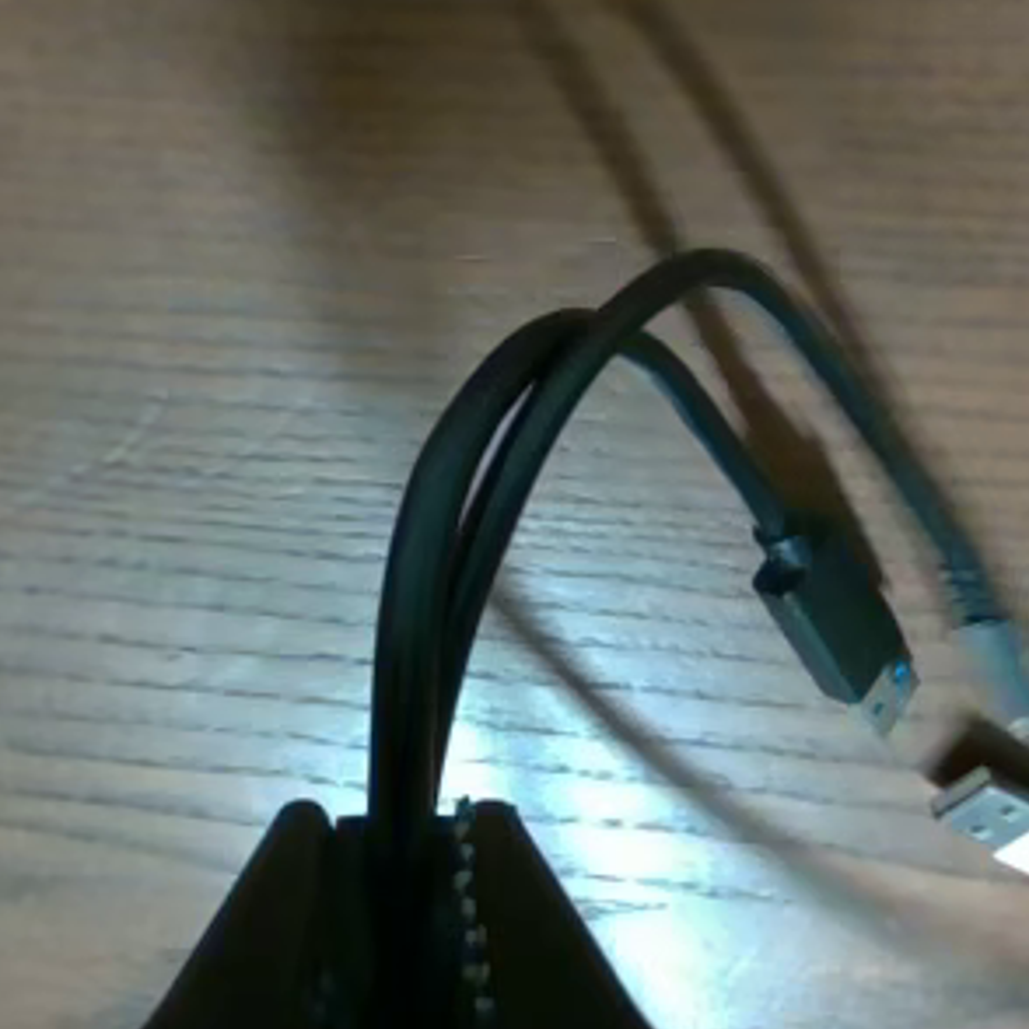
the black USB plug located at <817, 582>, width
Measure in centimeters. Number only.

1.6

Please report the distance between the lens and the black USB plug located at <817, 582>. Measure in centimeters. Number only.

17.2

